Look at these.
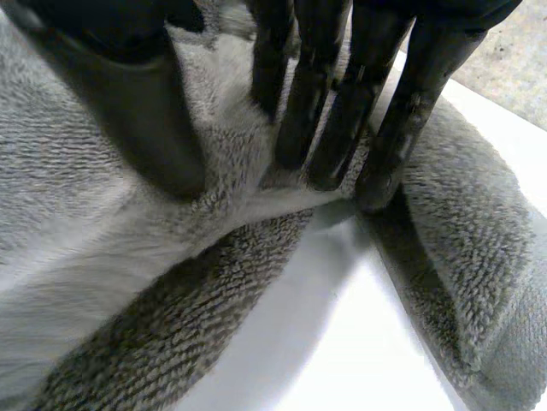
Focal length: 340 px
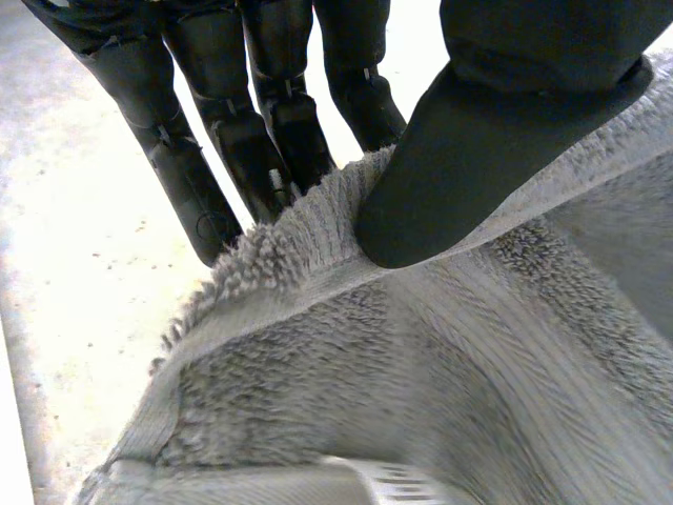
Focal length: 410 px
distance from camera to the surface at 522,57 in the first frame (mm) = 574
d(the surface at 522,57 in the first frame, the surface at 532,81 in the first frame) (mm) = 45
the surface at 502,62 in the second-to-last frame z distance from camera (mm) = 593
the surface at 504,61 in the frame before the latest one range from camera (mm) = 590
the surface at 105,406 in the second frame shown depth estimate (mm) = 548
